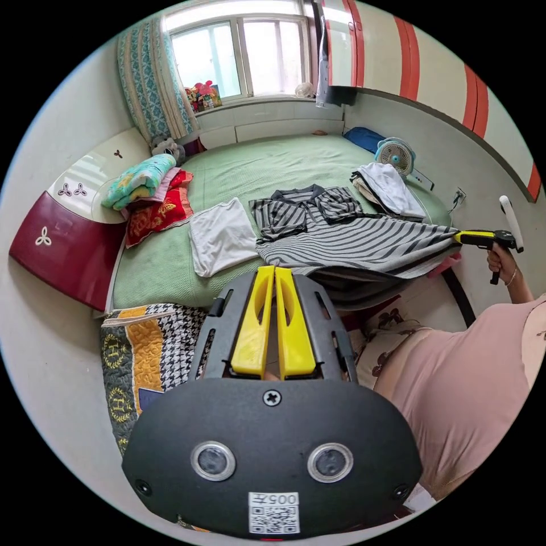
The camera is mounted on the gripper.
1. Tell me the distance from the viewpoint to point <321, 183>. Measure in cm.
About 94.9 cm.
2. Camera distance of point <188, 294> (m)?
Around 0.638 m.
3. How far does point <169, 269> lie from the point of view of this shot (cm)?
Estimated at 68.6 cm.
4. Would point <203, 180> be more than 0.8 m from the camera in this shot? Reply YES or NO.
YES
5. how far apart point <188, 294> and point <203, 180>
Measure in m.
1.030 m
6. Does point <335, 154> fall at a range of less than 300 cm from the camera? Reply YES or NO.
YES
